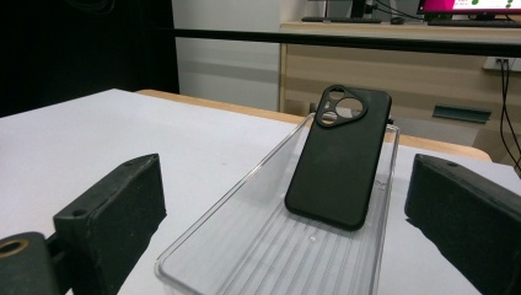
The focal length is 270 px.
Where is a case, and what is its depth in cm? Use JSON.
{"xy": [339, 160], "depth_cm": 27.1}
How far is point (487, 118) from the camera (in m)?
1.199
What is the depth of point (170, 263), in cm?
15.1
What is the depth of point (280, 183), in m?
0.286
